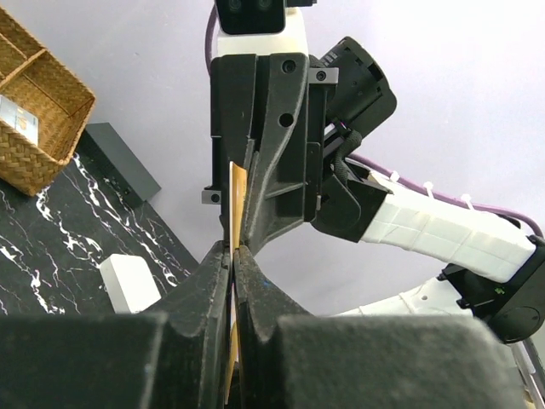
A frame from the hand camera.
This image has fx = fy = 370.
Tell me by how much point (356, 143) is farther from the camera than point (245, 164). No need to be exact.
=> 13 centimetres
Please report the distance between the lens and point (427, 212). No need to be exact.
=> 36 centimetres
Depth to point (149, 251), please. No need to be exact.
=> 57 centimetres
In this picture, how far from the camera is point (66, 100)? No need to be exact.
=> 57 centimetres
What's the camera's distance to point (471, 329)? No need to be exact.
=> 4 centimetres
What depth does the camera see point (353, 176) at? No need to be exact.
=> 33 centimetres
